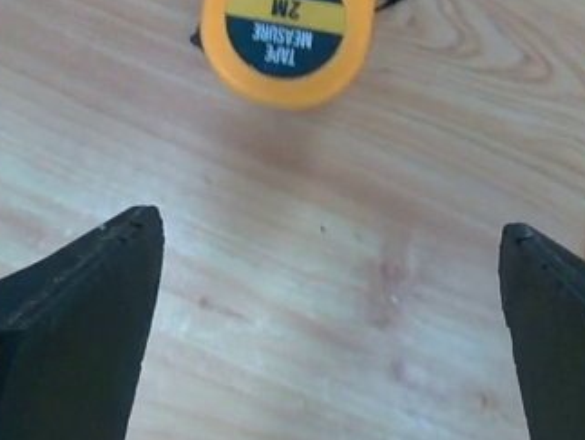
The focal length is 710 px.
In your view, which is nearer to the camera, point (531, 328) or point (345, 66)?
point (531, 328)

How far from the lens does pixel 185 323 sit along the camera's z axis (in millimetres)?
266

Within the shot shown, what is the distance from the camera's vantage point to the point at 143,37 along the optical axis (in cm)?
25.3

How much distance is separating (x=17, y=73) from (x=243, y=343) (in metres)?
0.127

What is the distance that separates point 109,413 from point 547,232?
0.633ft

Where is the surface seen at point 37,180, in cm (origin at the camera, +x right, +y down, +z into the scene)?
(-9.1, -1.5, 25.8)

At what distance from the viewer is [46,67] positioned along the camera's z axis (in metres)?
0.254

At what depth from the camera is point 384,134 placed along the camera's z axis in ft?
0.854

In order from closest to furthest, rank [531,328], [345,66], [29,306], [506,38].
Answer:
[29,306] < [531,328] < [345,66] < [506,38]

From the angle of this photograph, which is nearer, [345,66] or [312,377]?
[345,66]

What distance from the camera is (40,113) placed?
0.256m

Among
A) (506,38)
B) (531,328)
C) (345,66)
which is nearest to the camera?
(531,328)

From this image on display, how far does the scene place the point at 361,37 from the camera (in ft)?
0.774

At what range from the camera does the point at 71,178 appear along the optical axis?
259mm

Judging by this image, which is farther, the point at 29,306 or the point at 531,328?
the point at 531,328

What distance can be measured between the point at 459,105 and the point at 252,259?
96mm

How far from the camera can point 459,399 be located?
0.273 m

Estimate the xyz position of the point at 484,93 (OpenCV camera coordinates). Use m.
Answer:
(0.072, -0.048, 0.260)

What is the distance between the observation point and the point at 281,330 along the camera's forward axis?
0.878ft

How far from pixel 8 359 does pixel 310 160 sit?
183 mm

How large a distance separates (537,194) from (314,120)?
0.089 meters

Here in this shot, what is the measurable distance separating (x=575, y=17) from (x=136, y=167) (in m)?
0.174

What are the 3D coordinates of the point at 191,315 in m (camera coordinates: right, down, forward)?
(-0.037, 0.035, 0.266)
